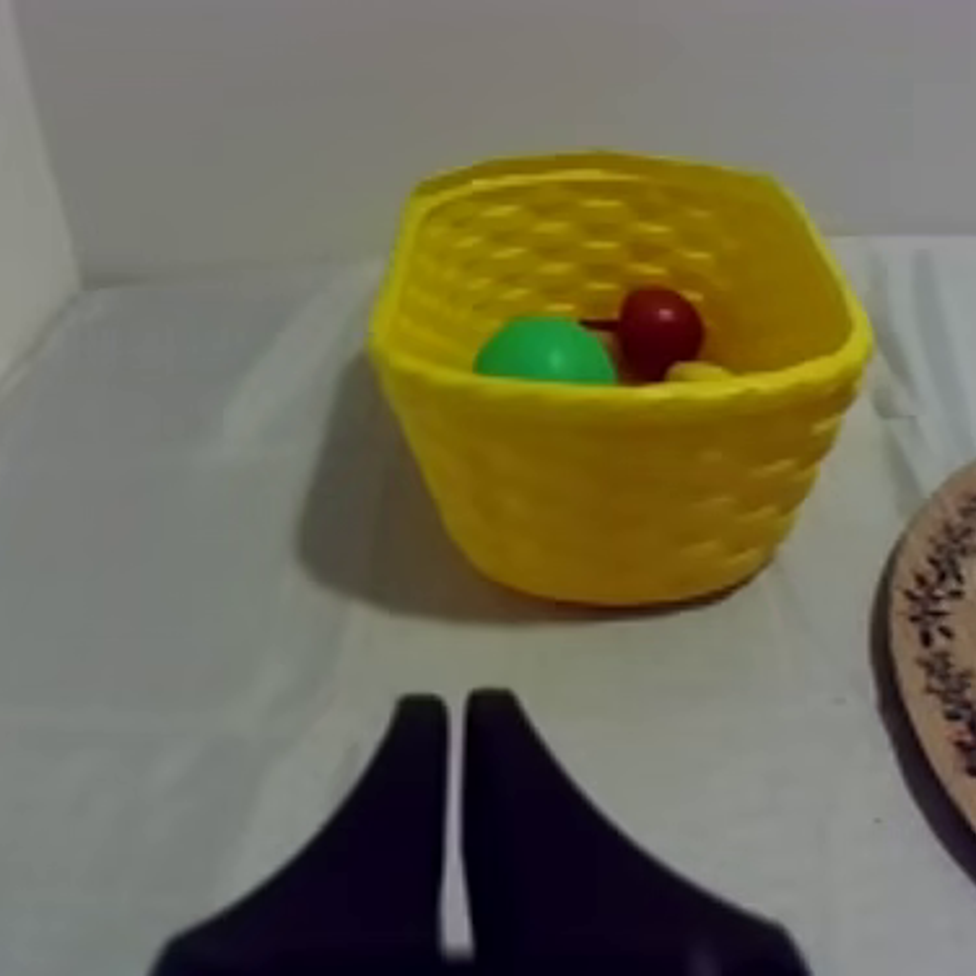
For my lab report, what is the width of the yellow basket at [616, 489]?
Approx. 17.3 centimeters
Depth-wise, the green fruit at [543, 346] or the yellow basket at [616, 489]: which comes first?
The yellow basket
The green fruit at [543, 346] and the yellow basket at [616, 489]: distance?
Approx. 12.2 centimeters
